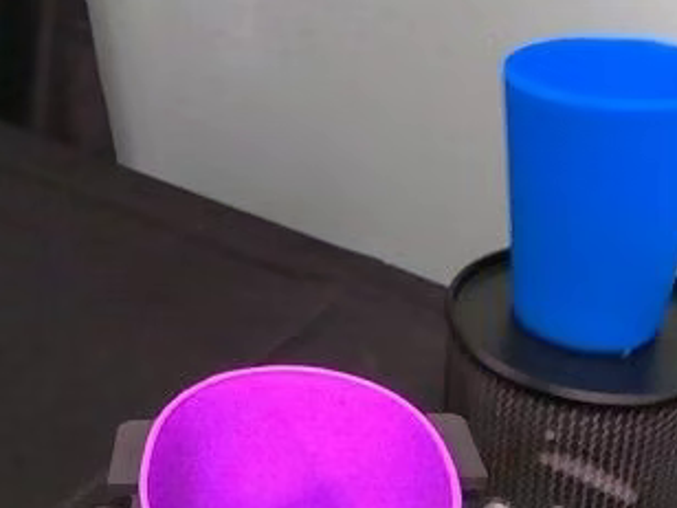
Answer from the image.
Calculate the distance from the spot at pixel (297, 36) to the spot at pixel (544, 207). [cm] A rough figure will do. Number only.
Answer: 63
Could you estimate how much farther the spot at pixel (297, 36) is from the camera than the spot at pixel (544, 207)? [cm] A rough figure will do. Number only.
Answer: 59
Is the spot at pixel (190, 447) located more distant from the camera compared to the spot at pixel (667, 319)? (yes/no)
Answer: no
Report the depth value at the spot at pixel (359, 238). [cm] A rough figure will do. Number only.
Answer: 92
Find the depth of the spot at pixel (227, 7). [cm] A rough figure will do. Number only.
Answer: 88
